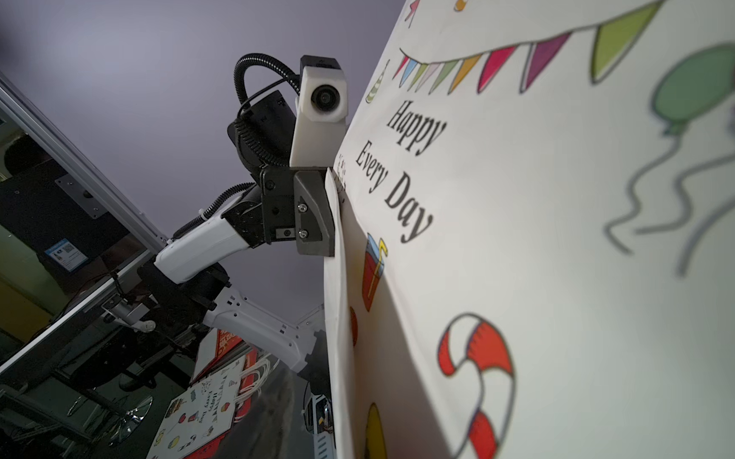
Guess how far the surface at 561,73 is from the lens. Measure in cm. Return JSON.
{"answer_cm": 5.8}

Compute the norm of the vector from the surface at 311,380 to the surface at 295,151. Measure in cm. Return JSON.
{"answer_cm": 45.3}

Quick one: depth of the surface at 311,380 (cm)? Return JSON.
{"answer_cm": 53.1}

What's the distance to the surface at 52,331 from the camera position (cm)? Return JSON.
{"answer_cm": 65.2}

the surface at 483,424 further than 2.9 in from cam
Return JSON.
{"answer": false}

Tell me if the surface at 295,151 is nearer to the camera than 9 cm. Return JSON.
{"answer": false}

